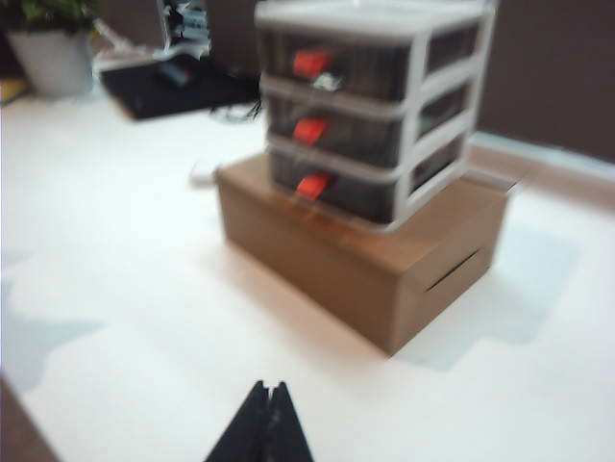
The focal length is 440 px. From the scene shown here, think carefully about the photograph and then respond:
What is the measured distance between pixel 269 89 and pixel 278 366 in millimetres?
220

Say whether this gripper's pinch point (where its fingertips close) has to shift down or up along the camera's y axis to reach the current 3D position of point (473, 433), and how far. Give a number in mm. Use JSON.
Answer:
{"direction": "down", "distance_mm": 102}

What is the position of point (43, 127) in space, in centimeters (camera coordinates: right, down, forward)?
(-48.7, -18.4, 79.4)

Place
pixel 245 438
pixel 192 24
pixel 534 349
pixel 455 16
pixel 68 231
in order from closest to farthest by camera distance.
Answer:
1. pixel 245 438
2. pixel 455 16
3. pixel 534 349
4. pixel 68 231
5. pixel 192 24

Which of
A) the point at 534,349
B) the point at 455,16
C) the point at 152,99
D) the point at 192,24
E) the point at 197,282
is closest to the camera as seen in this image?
the point at 455,16

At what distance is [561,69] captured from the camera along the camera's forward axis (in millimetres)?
597

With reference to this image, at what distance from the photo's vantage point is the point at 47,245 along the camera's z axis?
19.27 inches

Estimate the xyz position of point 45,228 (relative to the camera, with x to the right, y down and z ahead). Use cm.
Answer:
(-31.5, -0.1, 51.8)

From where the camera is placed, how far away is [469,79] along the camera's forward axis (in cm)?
36.3

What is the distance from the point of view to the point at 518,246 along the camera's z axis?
481 mm

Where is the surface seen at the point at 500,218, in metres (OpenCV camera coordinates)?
(0.171, -0.011, 0.400)

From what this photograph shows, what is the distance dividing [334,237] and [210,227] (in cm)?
22.2

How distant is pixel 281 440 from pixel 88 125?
85.2 centimetres

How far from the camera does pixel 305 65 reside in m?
0.306

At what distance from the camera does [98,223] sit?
1.731 ft

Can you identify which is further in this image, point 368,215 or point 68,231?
point 68,231

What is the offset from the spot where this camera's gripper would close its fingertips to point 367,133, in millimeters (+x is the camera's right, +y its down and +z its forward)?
(48, -105, 214)

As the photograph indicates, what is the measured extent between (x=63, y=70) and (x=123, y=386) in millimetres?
811

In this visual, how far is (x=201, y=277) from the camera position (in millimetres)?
441

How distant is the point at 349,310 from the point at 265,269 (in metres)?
0.118

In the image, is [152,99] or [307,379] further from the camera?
[152,99]

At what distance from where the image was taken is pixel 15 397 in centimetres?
32.6

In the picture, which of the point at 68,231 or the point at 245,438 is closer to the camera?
the point at 245,438

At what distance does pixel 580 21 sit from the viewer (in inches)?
22.01

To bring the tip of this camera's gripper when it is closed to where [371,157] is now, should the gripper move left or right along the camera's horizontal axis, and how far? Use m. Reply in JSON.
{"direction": "right", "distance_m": 0.052}

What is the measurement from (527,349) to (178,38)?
1411mm

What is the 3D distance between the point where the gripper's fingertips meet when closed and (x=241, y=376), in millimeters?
261
